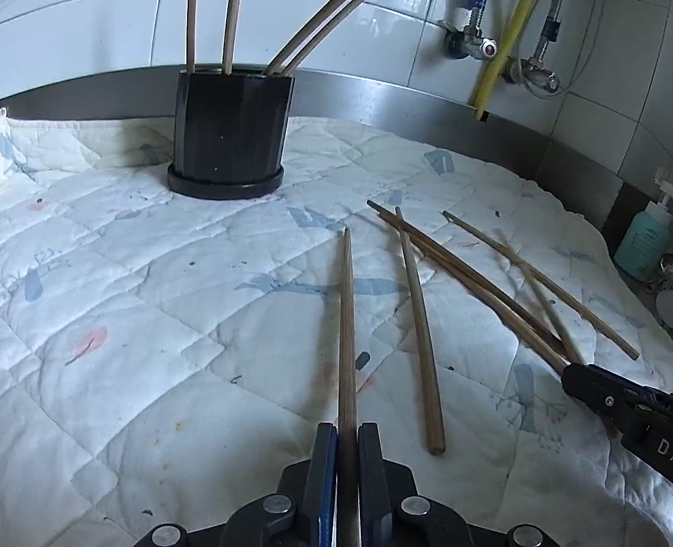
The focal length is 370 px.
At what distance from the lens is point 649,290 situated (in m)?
0.404

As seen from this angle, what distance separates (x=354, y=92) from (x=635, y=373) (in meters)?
0.421

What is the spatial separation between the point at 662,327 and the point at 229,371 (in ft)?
1.569

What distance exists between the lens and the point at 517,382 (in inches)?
6.93

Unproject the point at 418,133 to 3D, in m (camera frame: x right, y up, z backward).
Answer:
(0.110, 0.199, -0.475)

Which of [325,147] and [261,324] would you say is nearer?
[261,324]

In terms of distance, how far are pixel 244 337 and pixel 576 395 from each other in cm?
18.3

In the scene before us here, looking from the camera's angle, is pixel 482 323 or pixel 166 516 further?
pixel 482 323

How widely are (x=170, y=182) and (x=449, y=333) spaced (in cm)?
26.7

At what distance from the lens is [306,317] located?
19.1cm

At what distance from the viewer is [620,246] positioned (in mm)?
447

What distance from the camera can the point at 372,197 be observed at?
361 millimetres

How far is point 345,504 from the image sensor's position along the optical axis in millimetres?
97

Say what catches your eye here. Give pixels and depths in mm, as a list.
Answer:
- black utensil holder (229, 131): 275 mm

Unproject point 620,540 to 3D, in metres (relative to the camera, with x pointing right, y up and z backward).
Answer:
(0.135, -0.118, -0.095)

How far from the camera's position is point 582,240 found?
1.327 ft

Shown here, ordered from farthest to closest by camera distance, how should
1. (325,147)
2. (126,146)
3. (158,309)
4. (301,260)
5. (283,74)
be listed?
(325,147)
(126,146)
(283,74)
(301,260)
(158,309)

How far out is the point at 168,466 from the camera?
0.354 feet
